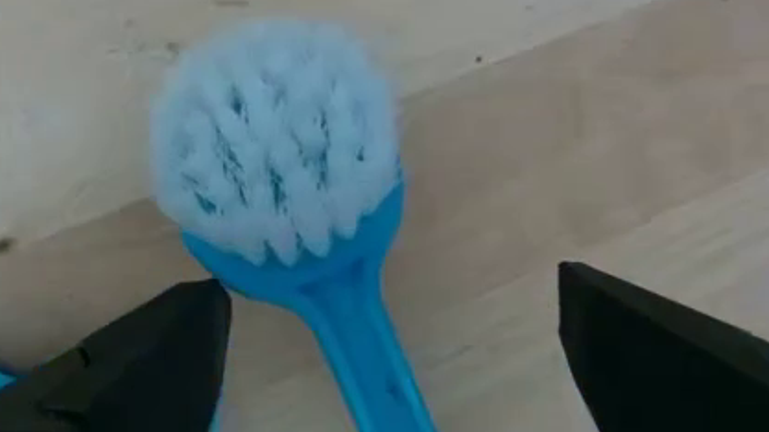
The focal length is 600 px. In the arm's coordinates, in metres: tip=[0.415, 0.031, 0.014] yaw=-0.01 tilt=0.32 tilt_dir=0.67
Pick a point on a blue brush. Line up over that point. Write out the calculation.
Blue brush: pixel (323, 259)
Where the gripper would land: (386, 285)
Gap right in the picture ≈ -0.015 m
Gap up in the picture ≈ 0.009 m
Picture right, in the arm's axes = (cos(yaw), sin(yaw)) = (cos(-0.01), sin(-0.01)) = (1.000, -0.010)
Picture up, in the arm's axes = (-sin(yaw), cos(yaw)) = (0.010, 1.000)
Move = gap right * picture right + gap up * picture up = -0.015 * (1.000, -0.010) + 0.009 * (0.010, 1.000) = (-0.015, 0.009) m
Goal = tip + move = (0.415, 0.031) + (-0.015, 0.009) = (0.400, 0.040) m
Distance to move = sqrt((-0.015)^2 + 0.009^2) = 0.017 m
Lined up already (within 0.02 m)? 0.017 < 0.02, so yes
